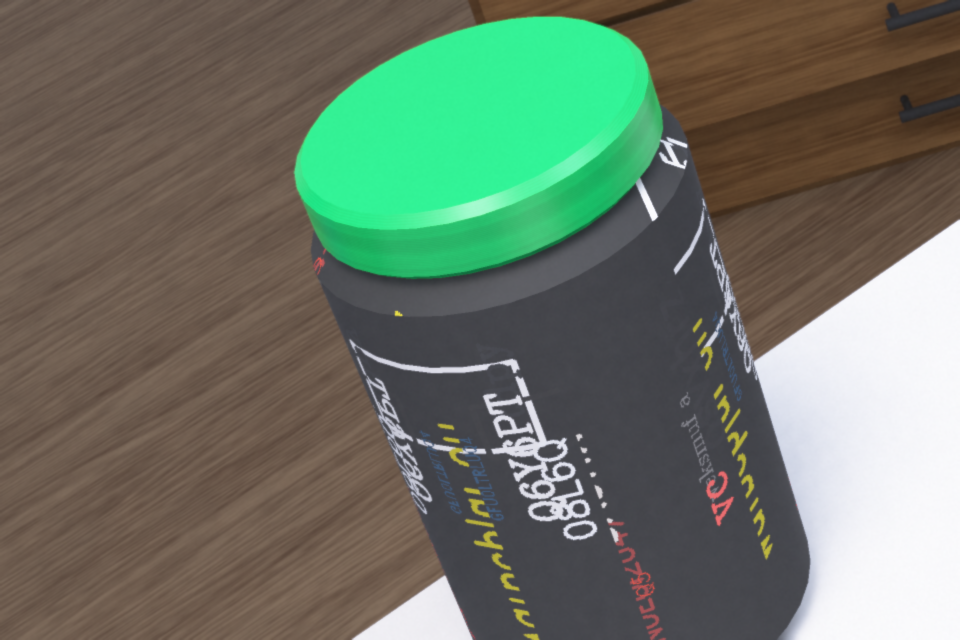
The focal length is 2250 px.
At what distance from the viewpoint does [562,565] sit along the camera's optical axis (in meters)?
0.454

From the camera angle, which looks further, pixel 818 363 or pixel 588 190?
pixel 818 363

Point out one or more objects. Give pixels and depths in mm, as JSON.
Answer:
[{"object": "jar", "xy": [554, 339], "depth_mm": 422}]

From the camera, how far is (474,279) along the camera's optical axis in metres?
0.418

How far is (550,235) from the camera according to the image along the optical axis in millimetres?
414

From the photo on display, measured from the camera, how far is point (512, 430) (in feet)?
1.424

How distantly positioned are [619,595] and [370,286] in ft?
0.276

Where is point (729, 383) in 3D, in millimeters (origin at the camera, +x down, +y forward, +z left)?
(13, 453, -50)

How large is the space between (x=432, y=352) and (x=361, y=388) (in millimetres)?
1665

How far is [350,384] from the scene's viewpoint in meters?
2.098

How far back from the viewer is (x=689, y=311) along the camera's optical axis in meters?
0.437

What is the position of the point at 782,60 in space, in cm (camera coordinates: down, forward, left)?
(-22.4, 194.7, -26.1)

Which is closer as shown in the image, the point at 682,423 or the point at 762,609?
the point at 682,423

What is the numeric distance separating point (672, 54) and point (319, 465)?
47.8 cm

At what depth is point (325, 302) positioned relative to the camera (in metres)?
2.226

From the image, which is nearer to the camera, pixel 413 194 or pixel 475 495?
pixel 413 194

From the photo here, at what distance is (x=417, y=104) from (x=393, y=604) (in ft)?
4.624

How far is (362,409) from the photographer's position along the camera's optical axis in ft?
6.758
